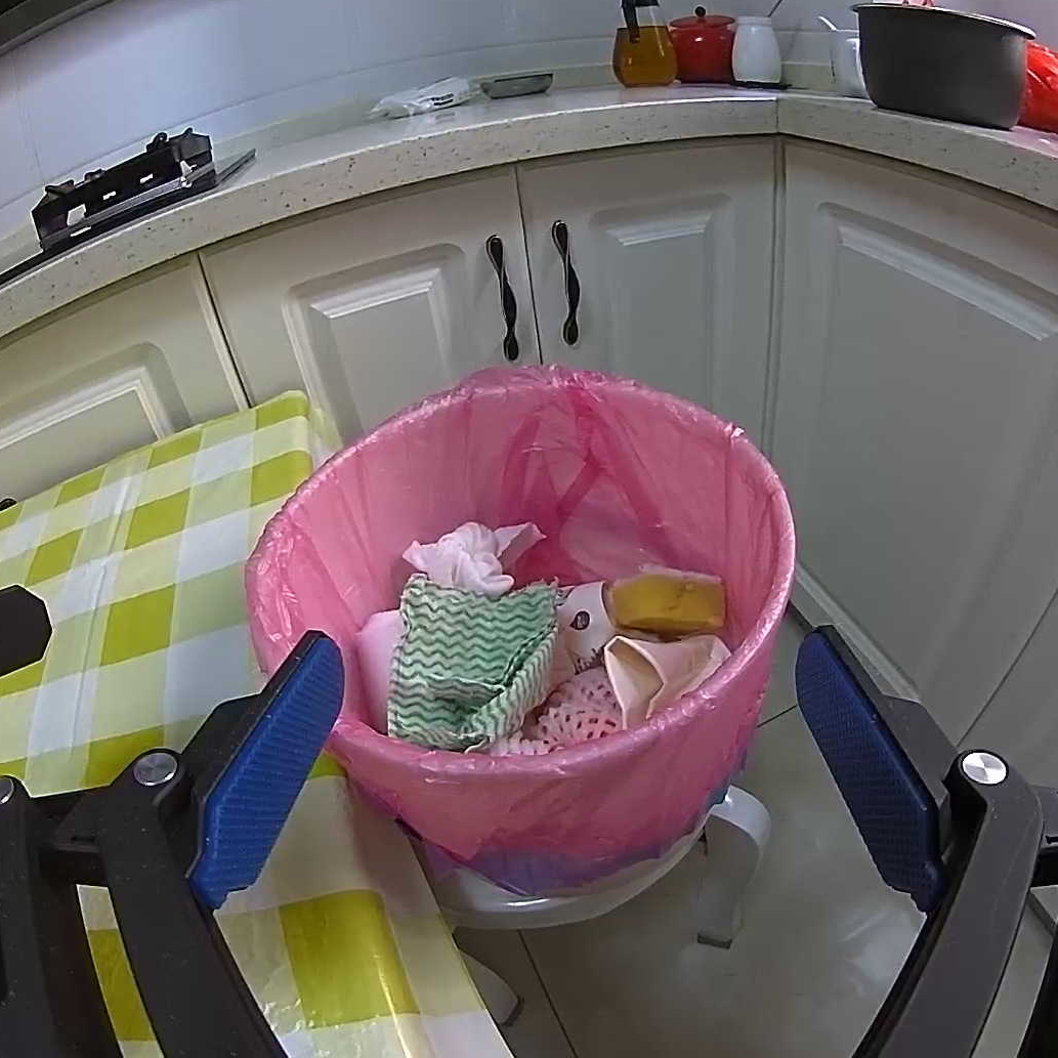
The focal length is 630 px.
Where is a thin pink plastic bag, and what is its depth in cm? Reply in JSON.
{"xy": [626, 477], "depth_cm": 36.1}
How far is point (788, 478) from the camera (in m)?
0.82
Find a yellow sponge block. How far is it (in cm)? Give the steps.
Position in the image: (671, 602)
Opposite edges: (607, 602), (724, 602)
Span in the image = 724 − 607 = 117 px
Actual span ≈ 6.5 cm
Depth = focal length × actual span ÷ span in the image = 630 × 6.5 ÷ 117 = 35.0 cm
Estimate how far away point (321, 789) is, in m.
0.24
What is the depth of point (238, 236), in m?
0.45
